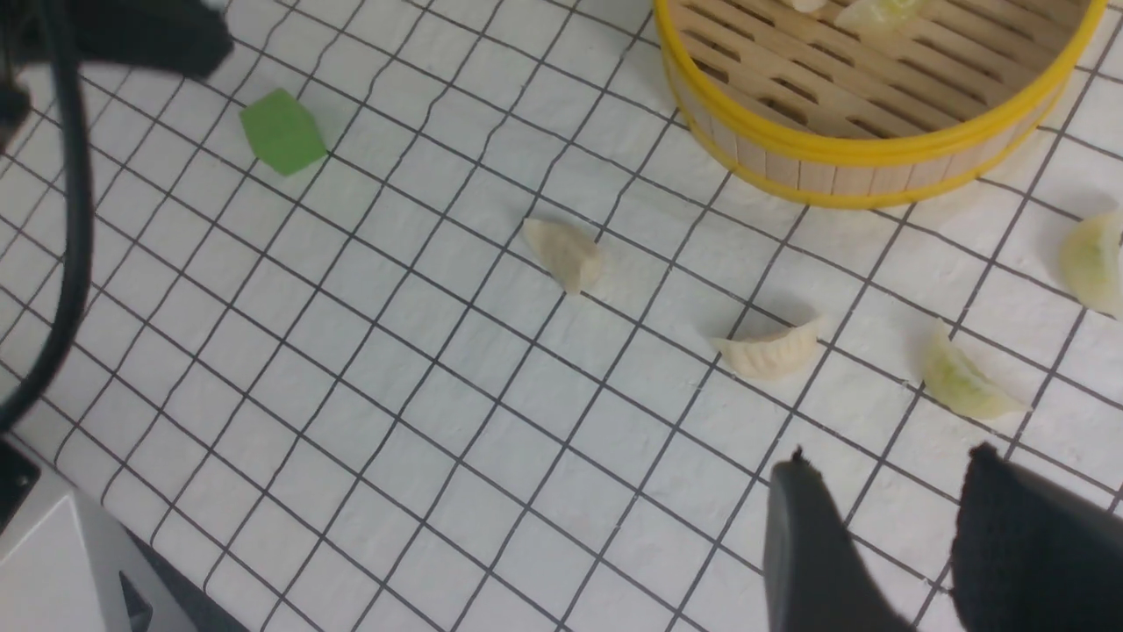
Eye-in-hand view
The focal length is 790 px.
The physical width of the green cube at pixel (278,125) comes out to 0.043 meters.
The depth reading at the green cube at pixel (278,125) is 0.508 meters.
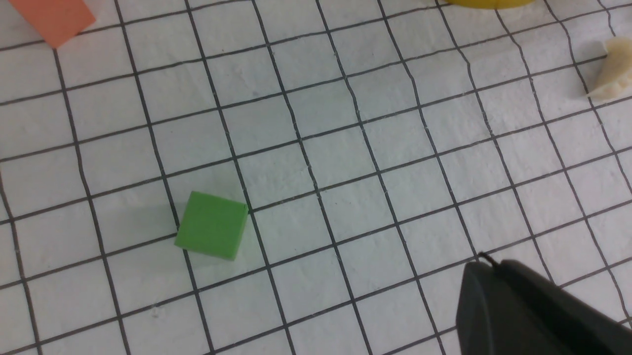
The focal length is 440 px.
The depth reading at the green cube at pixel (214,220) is 0.266 meters.
